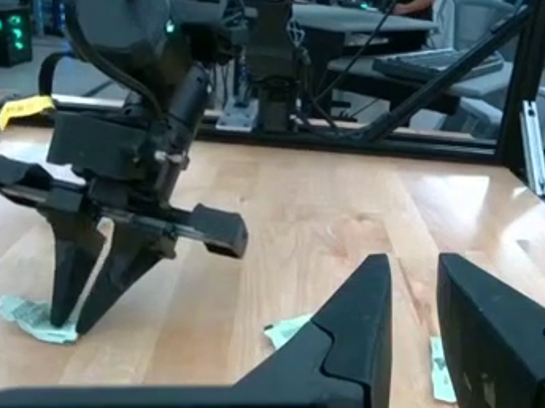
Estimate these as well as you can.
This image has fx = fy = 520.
<question>Say how far the spot at (283, 123) is from the spot at (472, 311). Give it in mm. Just the number.</question>
<answer>704</answer>
<question>Q: distance between the spot at (262, 315) and the spot at (423, 165) (mm)? Just the number.</question>
<answer>432</answer>
<question>So how far is the spot at (159, 346) from the spot at (37, 311) (mm)? Just the number.</question>
<answer>92</answer>
